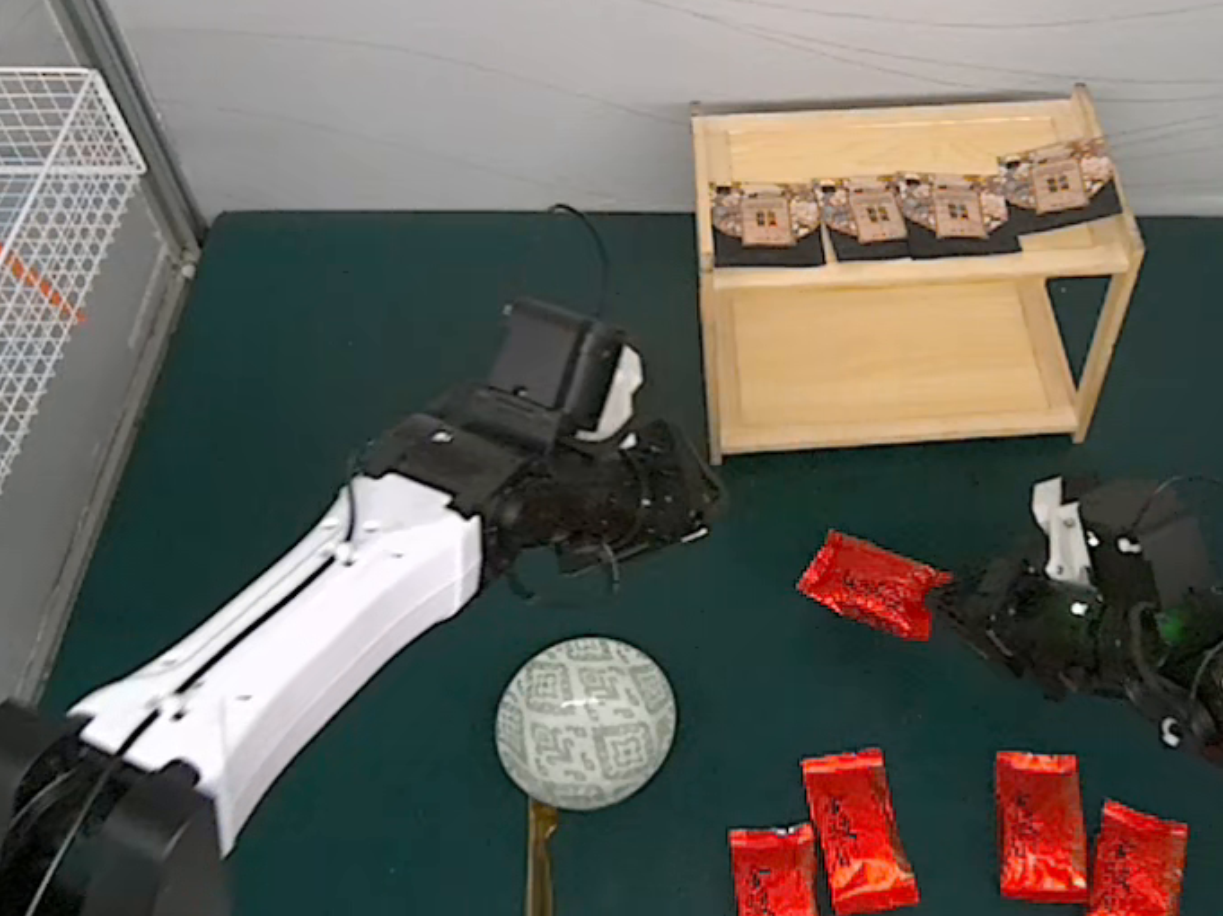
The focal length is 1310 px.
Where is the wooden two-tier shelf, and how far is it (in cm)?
(999, 349), 112.4 cm
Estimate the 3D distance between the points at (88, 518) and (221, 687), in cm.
71.1
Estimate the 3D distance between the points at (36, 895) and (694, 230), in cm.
59.5
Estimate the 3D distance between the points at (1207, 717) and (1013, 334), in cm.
48.8
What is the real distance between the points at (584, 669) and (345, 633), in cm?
40.7
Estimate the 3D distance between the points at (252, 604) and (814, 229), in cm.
52.0
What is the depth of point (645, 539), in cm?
76.3
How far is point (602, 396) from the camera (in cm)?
69.2
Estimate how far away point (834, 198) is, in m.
0.95
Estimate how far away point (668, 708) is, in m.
0.88
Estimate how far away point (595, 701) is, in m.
0.92
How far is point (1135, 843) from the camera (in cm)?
84.7
